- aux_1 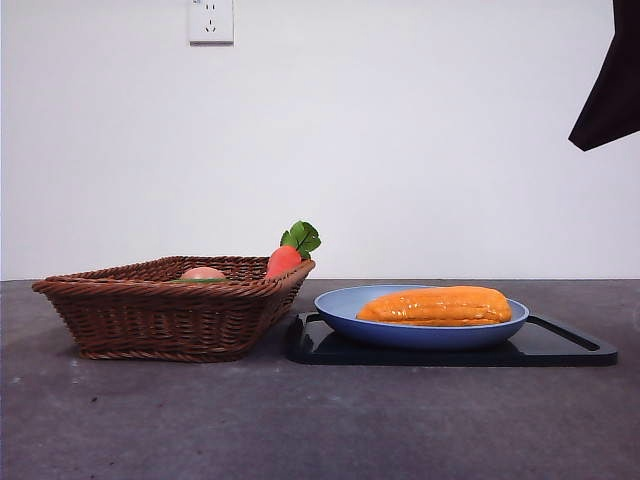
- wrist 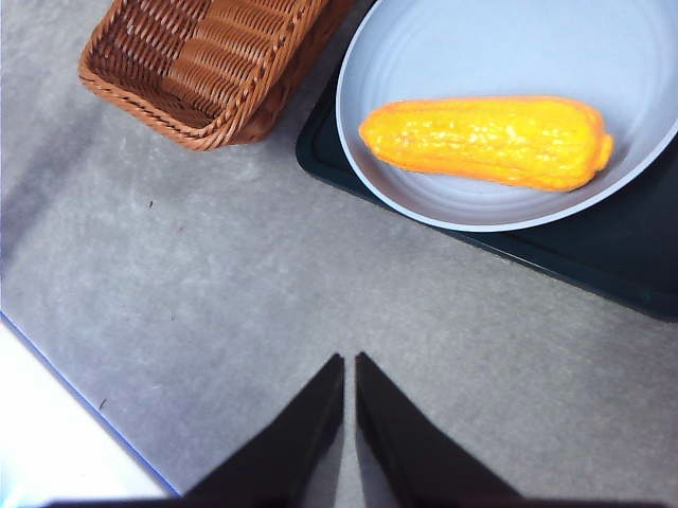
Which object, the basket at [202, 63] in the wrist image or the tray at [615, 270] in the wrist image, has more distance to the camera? the basket
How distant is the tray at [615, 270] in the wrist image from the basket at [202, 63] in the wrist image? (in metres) That's roughly 0.346m.
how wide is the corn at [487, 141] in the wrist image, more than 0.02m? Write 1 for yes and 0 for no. 1
